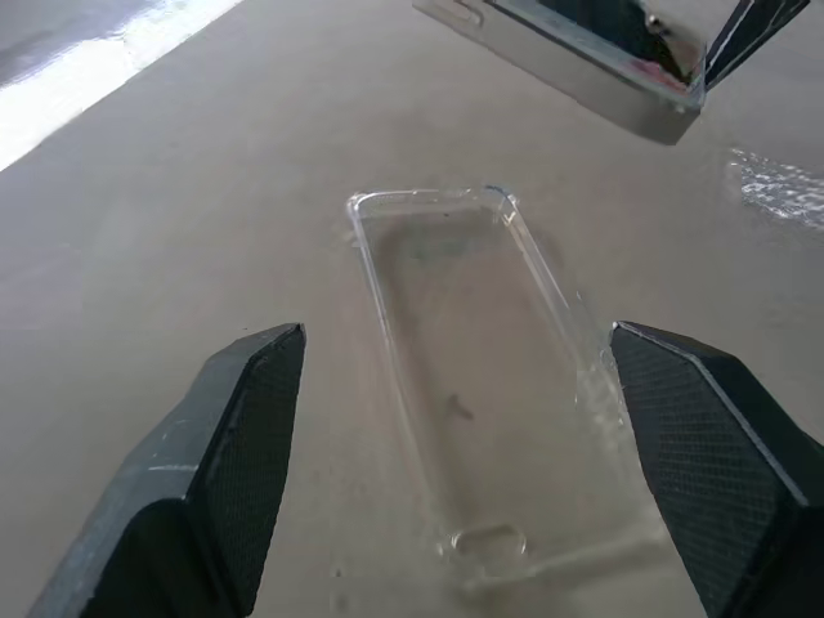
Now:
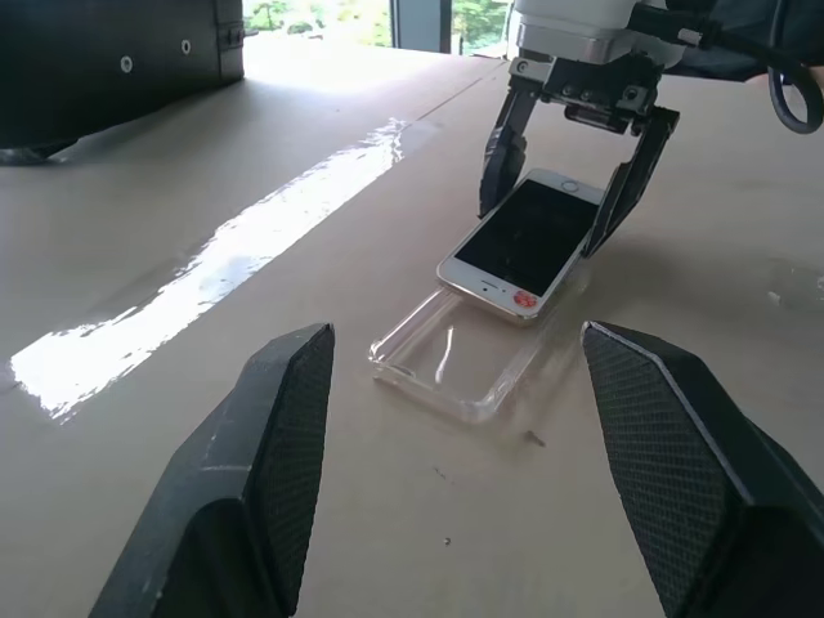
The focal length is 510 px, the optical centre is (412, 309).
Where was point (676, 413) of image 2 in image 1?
on the gripper
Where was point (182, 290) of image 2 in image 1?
out of view
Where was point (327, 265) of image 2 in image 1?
[144, 148]
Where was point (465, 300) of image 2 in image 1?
moved
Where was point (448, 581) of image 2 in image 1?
out of view
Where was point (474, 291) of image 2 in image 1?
moved
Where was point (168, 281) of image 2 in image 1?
out of view
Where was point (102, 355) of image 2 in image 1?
out of view
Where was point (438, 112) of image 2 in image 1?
out of view
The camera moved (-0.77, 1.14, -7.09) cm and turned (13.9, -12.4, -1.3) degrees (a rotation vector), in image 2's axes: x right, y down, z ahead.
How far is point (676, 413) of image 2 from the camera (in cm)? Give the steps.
Same point in image 1: it moves with the camera, so can't triangulate
Estimated depth ≈ 6.9 cm
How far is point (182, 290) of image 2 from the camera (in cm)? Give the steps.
Same point in image 1: out of view, so can't triangulate
Estimated depth ≈ 26.7 cm
